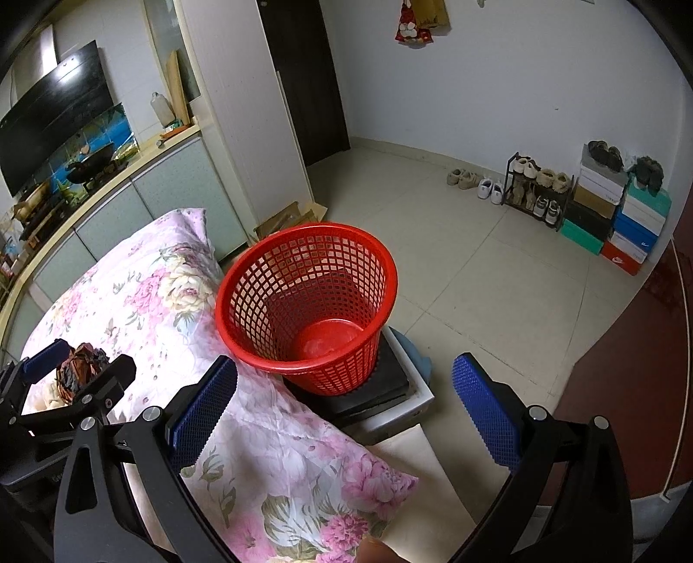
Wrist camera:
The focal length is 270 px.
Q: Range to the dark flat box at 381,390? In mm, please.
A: 371 mm.
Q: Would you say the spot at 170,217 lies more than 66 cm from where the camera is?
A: No.
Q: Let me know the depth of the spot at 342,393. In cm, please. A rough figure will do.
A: 37 cm.
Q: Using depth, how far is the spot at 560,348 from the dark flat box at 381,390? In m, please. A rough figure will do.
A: 0.88 m.
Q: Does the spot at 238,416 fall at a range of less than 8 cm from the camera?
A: No.
